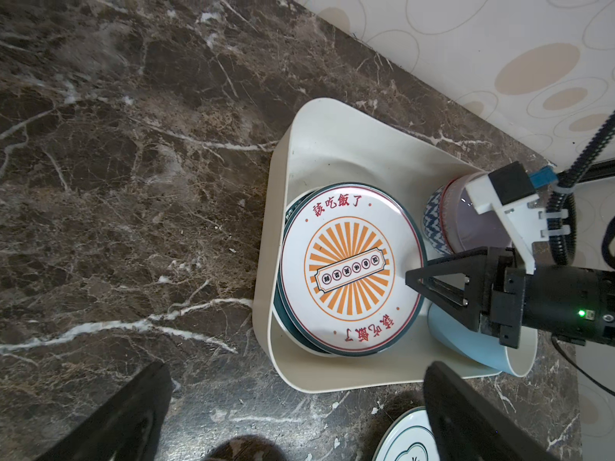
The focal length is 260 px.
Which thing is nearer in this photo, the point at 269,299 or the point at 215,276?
the point at 269,299

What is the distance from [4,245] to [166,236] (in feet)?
0.369

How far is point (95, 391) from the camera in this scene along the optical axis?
20.6 centimetres

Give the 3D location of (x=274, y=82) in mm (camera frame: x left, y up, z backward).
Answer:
(42, 171, -316)

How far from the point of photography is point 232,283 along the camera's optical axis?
268mm

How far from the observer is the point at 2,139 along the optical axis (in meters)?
0.194

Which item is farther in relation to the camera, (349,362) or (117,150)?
(349,362)

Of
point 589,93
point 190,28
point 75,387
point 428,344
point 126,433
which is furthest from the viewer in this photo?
point 589,93

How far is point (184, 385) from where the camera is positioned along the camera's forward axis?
0.781 feet

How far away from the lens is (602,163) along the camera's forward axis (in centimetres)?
67.2

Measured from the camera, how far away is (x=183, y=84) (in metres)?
0.264

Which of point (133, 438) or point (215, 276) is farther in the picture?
point (215, 276)

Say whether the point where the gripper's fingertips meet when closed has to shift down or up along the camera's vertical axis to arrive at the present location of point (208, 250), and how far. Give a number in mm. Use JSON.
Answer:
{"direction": "up", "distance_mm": 32}

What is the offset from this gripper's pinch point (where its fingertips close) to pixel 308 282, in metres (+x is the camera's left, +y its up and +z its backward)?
(-0.005, 0.000, -0.181)

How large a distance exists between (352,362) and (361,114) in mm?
250

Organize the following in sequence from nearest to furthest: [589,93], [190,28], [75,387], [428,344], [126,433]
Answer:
[126,433] → [75,387] → [190,28] → [428,344] → [589,93]

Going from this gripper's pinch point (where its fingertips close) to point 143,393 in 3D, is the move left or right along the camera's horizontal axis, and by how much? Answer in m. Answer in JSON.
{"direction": "left", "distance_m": 0.045}

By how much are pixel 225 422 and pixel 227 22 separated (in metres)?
0.405

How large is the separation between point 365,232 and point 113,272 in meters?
0.257

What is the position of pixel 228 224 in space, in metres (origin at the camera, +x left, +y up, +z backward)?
(0.085, 0.006, -0.272)

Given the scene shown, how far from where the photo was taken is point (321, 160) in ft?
1.097

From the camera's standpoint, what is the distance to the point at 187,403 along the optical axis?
23.8cm

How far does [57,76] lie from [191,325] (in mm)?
238

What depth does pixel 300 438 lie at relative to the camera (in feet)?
0.943

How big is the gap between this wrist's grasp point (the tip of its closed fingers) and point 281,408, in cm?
22.9

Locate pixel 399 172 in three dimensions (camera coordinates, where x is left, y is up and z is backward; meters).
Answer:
(-0.133, 0.079, -0.380)

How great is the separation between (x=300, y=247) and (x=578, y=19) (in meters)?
0.482
